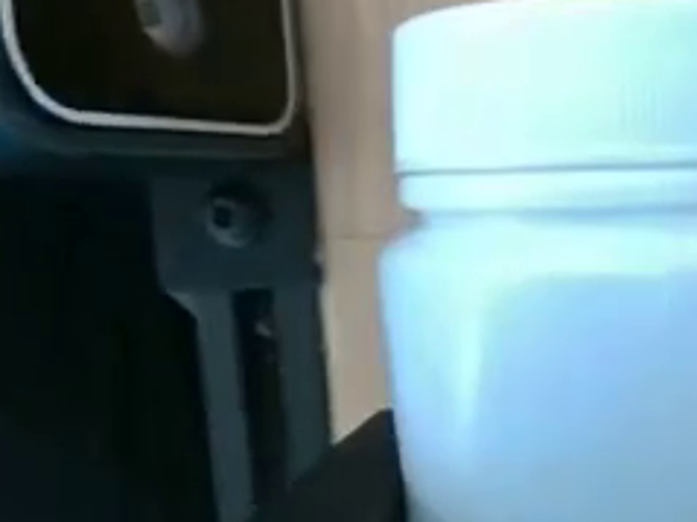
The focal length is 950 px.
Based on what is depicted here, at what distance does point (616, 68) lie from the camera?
7.3 centimetres

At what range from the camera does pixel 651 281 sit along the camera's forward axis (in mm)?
73

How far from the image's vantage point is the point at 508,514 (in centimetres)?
7.8

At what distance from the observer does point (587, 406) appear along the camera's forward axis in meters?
0.075

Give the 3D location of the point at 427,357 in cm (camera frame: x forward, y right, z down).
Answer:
(8.1, 0.7, 0.8)

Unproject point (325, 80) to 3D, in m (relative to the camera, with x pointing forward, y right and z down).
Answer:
(0.117, -0.002, -0.022)

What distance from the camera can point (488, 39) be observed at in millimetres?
76

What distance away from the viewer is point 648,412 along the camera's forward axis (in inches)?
2.92

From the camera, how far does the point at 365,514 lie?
77 mm

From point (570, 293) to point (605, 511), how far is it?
0.019 m

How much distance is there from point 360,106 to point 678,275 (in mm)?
54

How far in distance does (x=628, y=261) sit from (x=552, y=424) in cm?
1.5

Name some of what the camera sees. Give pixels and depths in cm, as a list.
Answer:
- small white bottle (587, 400): 7.4 cm

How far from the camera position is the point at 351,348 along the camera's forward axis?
119 millimetres
